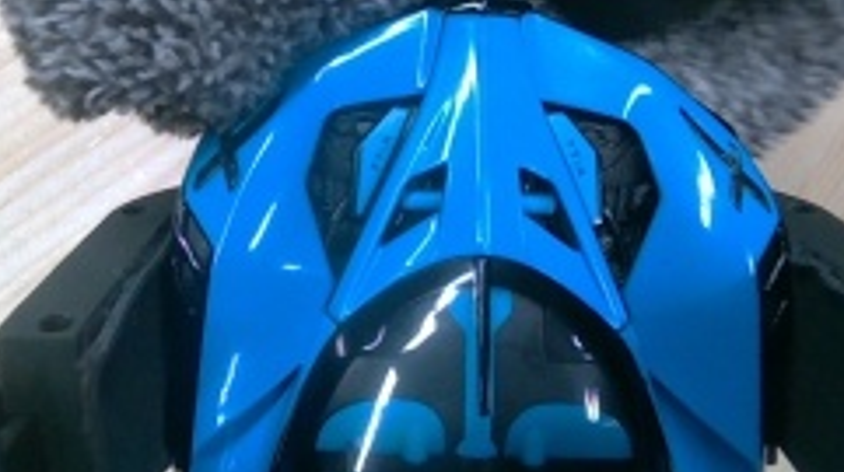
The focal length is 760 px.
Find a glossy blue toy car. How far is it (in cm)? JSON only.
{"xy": [481, 229], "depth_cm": 7.2}
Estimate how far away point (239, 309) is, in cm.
7.0
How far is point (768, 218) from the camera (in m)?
0.074
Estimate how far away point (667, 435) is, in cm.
7.0
